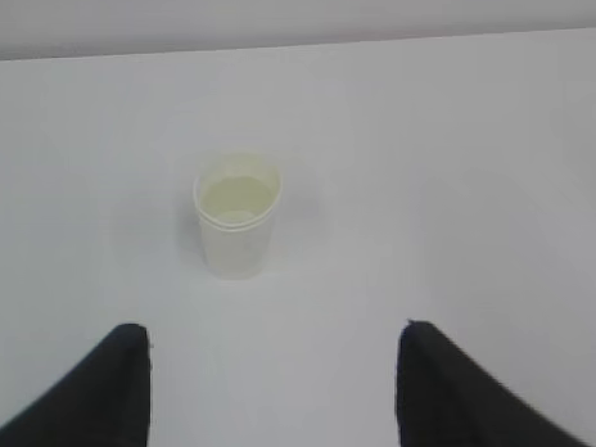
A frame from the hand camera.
How far is the surface at (93,43) from where the picture was taken?
a) 114.2 inches b) 28.0 inches c) 71.5 inches d) 44.7 inches
b
the camera and the surface at (452,276) more than 13 inches apart?
a) No b) Yes
b
From the camera, how far is the surface at (334,383)?
a) 18.8 inches b) 10.4 inches c) 5.8 inches
a
Compute the depth of the surface at (185,77) in camera coordinates.
a) 18.6 inches b) 8.9 inches c) 12.9 inches d) 26.9 inches
d
Depth to the surface at (306,50), please.
a) 28.8 inches b) 53.2 inches
a
Between the surface at (93,43) and the surface at (185,77), how far is it?
a) 10.5 inches b) 4.9 inches
b
At what distance from the camera does the surface at (281,321) appear?
a) 19.9 inches b) 14.1 inches
a
dist the surface at (319,427) to the surface at (306,50)?
a) 17.4 inches b) 7.8 inches c) 11.7 inches
a
